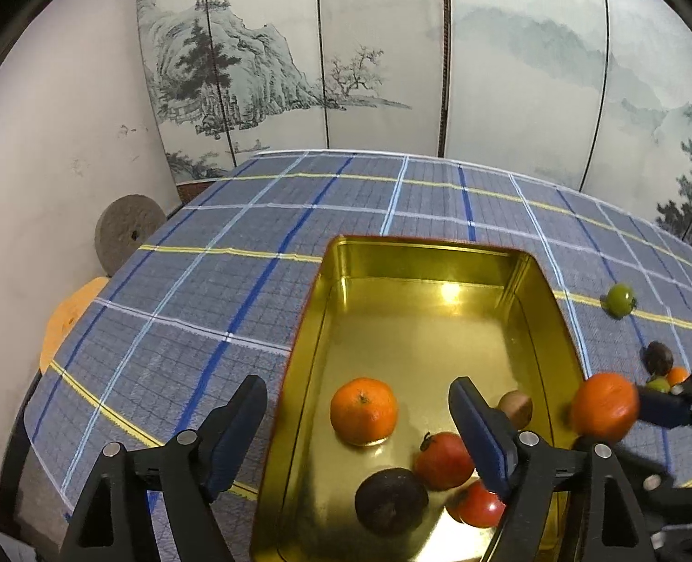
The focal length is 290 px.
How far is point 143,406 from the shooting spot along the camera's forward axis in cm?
17.5

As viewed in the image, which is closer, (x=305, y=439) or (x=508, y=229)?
(x=305, y=439)

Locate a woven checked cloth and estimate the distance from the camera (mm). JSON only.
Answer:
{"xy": [216, 276], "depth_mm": 286}

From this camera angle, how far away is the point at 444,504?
4.79 inches

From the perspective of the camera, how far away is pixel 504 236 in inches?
12.21

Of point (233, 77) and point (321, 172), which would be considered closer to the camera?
point (321, 172)

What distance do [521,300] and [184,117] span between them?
5.172 feet

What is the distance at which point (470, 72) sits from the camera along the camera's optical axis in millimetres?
592

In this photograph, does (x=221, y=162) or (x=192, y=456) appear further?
(x=221, y=162)

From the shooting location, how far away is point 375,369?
0.642ft

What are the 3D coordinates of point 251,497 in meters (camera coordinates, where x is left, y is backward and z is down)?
(0.060, -0.132, 0.131)

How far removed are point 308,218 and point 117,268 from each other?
1.340m

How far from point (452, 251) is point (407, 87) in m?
0.777

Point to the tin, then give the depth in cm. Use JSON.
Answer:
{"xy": [430, 285], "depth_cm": 25.1}

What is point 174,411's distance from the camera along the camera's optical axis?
175 millimetres

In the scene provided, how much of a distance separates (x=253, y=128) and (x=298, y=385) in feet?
4.154

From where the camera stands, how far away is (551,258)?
0.913 ft

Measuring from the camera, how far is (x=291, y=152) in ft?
1.901

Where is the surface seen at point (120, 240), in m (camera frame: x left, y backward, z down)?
(1.145, -1.107, -0.232)
